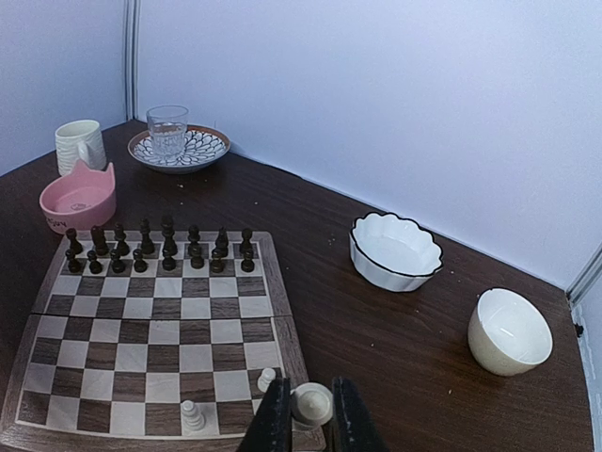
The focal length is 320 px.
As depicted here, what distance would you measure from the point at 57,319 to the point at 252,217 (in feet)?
1.048

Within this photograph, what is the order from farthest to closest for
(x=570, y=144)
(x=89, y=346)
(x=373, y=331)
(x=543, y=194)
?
1. (x=543, y=194)
2. (x=570, y=144)
3. (x=373, y=331)
4. (x=89, y=346)

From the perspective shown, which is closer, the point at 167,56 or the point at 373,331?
the point at 373,331

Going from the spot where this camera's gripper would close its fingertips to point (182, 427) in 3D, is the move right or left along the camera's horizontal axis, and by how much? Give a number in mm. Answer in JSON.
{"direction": "left", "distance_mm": 101}

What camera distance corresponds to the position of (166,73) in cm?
68.2

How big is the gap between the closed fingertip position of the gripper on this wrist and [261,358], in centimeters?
20.2

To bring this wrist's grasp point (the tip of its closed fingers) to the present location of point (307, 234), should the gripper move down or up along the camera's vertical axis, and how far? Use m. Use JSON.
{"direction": "up", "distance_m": 0.038}

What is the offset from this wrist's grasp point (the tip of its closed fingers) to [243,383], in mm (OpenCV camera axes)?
(-56, 86, 160)

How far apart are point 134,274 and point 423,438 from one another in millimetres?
353

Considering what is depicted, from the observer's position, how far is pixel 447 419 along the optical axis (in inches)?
10.55

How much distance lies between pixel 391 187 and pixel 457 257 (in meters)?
0.180

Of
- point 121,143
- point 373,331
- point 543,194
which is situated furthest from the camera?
point 121,143

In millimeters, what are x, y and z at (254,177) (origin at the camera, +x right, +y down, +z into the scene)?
(-97, -86, 597)

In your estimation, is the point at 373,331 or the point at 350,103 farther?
the point at 350,103

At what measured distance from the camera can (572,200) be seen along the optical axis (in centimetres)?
44.0

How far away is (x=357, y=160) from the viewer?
1.948 feet

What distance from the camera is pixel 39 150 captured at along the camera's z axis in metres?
0.556

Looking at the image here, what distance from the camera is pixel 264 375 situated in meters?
0.239

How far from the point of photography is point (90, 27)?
544 millimetres

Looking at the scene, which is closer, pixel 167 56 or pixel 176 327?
pixel 176 327

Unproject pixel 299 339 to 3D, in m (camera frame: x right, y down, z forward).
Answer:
(-0.006, 0.126, 0.330)

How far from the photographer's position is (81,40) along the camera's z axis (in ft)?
1.766

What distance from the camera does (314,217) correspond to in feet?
1.733

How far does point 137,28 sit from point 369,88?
0.630 meters

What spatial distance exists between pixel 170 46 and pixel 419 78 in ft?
1.867

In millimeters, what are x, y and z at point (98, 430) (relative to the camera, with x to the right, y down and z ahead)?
(-167, 167, 181)

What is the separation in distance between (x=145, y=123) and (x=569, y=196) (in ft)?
3.183
